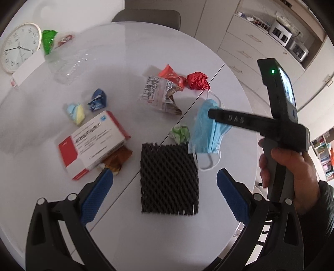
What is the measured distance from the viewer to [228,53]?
1.37 metres

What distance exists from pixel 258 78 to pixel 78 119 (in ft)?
6.74

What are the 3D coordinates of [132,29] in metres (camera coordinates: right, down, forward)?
(-0.166, -0.537, 0.473)

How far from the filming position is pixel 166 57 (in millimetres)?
373

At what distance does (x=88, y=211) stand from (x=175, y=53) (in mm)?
489

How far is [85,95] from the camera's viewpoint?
27.0 cm

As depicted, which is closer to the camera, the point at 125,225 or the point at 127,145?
the point at 125,225

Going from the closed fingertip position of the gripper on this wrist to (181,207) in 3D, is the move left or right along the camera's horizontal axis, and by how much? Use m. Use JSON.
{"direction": "right", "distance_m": 0.028}

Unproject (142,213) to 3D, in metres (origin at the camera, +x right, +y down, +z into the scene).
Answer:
(-0.038, 0.133, 0.188)

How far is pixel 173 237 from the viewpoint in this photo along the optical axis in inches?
6.87

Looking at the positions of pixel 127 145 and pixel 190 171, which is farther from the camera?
pixel 127 145

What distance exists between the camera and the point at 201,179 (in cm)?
22.6

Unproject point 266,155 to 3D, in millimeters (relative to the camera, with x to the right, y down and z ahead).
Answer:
(136, 27, 130)

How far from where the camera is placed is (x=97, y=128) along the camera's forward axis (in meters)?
0.22

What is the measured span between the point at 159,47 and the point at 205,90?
254 millimetres

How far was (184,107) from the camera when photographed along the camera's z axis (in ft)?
0.95

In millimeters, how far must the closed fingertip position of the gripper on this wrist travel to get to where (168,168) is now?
81

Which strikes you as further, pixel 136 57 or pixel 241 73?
pixel 241 73

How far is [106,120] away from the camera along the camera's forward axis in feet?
0.74

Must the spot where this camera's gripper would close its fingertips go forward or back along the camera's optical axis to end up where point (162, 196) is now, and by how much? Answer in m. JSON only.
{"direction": "forward", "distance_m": 0.059}

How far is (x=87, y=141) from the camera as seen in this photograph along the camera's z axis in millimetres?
204

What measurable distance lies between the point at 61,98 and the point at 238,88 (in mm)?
554

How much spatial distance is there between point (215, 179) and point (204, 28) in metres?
1.94

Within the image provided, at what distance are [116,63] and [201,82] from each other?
26.5 centimetres

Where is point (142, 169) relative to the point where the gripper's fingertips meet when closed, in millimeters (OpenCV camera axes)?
(-37, 22, 77)

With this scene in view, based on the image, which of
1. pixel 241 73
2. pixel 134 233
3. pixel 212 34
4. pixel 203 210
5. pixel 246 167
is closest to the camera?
pixel 134 233

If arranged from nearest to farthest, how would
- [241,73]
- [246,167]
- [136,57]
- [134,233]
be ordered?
1. [134,233]
2. [246,167]
3. [136,57]
4. [241,73]
